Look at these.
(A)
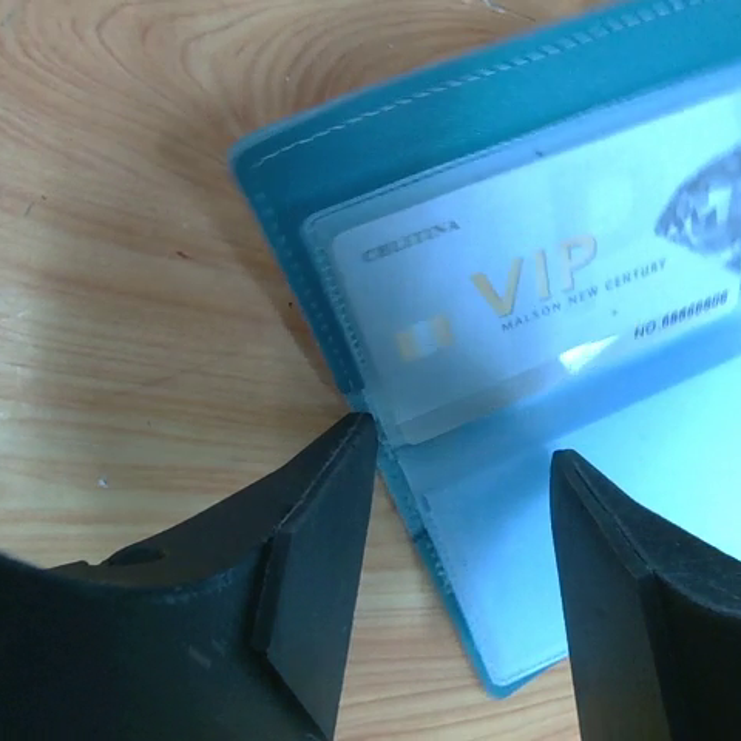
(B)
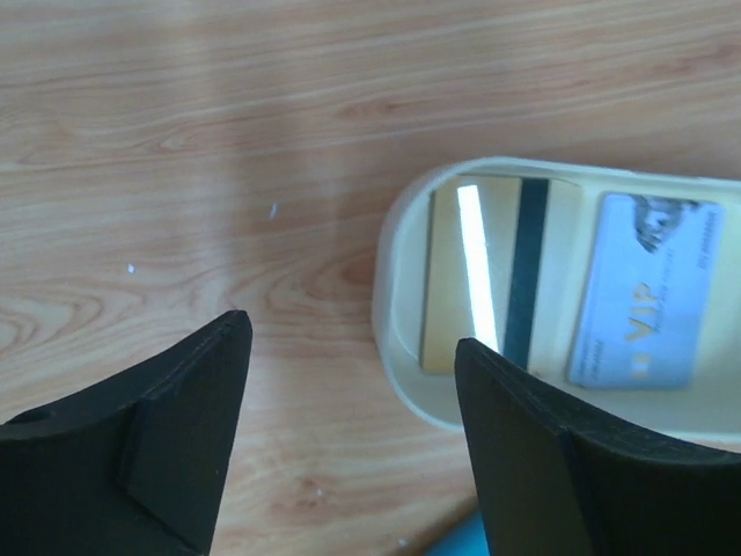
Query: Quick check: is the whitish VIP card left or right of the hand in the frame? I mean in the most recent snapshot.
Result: right
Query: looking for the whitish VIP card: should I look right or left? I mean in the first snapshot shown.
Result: right
